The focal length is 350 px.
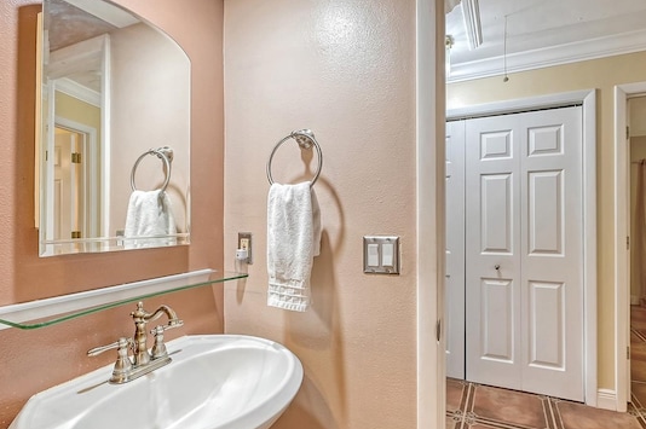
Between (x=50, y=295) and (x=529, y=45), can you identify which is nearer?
(x=50, y=295)

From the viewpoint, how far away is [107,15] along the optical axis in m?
1.06

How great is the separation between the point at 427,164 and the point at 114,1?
1062mm

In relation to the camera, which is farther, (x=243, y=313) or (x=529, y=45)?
(x=529, y=45)

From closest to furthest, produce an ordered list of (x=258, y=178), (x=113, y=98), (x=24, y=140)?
(x=24, y=140)
(x=113, y=98)
(x=258, y=178)

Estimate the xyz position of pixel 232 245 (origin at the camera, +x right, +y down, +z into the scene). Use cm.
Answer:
(-35, 12, 140)

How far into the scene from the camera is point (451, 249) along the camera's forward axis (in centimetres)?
253

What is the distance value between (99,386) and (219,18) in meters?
1.33

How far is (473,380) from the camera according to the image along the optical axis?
2.49 meters

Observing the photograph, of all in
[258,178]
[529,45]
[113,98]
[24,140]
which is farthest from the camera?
[529,45]

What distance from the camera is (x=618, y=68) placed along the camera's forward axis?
207cm

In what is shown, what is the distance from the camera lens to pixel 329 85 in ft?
3.97

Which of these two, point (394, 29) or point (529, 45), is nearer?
point (394, 29)

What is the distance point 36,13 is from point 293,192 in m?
0.79

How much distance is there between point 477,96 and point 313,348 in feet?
7.04

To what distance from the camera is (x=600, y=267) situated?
211 cm

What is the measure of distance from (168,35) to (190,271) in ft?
2.70

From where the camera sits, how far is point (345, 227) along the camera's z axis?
1182 millimetres

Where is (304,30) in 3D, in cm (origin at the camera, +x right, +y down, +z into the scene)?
(-7, -67, 126)

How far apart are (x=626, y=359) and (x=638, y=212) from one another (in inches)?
150

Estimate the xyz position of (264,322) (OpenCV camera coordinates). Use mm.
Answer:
(-218, 406, 1327)

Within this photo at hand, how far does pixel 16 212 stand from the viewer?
863mm

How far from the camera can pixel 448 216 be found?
2.54m
